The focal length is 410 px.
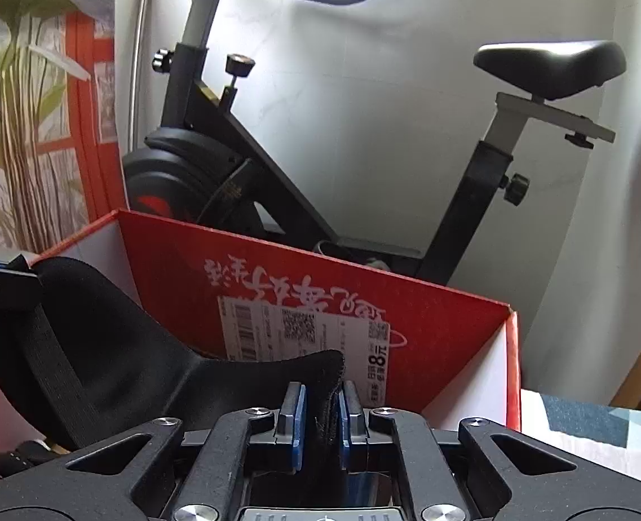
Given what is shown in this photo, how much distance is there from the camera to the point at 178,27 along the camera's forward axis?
971 mm

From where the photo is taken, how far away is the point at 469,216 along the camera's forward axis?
2.237 ft

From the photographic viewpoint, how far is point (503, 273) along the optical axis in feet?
3.31

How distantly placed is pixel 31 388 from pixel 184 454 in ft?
0.51

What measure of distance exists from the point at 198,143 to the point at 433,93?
521 mm

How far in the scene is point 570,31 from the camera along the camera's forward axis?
700mm

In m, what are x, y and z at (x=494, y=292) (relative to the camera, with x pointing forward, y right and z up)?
(1.040, 0.456, -0.078)

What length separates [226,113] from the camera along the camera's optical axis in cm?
76.2

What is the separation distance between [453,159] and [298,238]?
1.353 feet

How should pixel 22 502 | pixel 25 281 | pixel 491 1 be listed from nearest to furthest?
pixel 22 502 < pixel 25 281 < pixel 491 1

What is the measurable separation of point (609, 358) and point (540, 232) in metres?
0.48

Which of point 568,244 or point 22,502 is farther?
point 568,244

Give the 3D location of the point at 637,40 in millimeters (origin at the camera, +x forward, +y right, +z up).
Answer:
(532, 580, 422)

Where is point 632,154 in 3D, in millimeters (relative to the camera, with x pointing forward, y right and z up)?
(559, 530, 194)

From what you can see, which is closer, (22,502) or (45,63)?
(22,502)

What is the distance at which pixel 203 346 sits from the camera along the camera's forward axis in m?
0.34

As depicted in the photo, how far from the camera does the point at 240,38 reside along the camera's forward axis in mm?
963

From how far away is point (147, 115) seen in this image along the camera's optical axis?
1.10 metres

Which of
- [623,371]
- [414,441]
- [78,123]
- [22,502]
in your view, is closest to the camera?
[22,502]

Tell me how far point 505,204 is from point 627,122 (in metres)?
0.39

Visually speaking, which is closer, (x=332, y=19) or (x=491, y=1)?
(x=491, y=1)

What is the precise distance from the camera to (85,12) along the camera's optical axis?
528mm

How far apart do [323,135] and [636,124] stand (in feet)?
2.32
